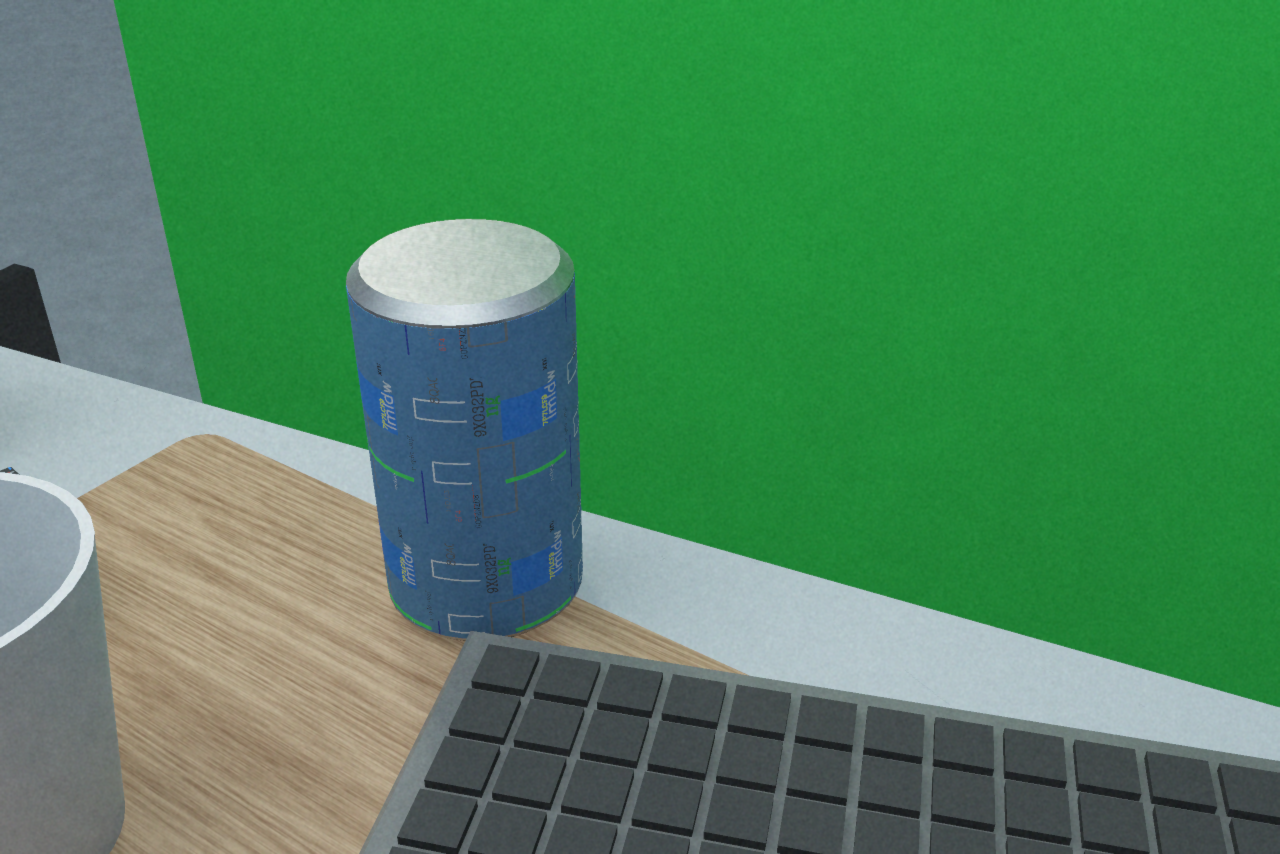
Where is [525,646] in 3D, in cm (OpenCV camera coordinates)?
(-3.5, 6.7, 37.9)

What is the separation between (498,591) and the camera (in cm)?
38.6

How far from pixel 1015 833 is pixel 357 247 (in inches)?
24.45

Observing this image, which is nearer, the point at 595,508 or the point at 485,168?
the point at 485,168

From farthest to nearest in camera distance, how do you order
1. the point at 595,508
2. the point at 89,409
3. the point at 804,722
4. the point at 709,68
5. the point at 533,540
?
the point at 595,508 > the point at 709,68 > the point at 89,409 > the point at 533,540 > the point at 804,722

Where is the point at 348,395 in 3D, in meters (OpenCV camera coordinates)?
(-0.212, -0.023, 0.899)

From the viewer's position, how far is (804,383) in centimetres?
73.0

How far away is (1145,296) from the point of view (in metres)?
0.619

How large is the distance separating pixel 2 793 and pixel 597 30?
0.504m

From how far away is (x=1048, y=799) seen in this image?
0.327 metres

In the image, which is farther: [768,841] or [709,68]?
[709,68]

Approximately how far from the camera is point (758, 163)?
672mm

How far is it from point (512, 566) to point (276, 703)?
83mm

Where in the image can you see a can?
[472, 422]

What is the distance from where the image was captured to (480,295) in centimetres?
34.0

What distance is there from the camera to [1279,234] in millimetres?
578

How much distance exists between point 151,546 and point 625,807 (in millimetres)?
213

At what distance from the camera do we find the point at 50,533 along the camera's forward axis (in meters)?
0.320
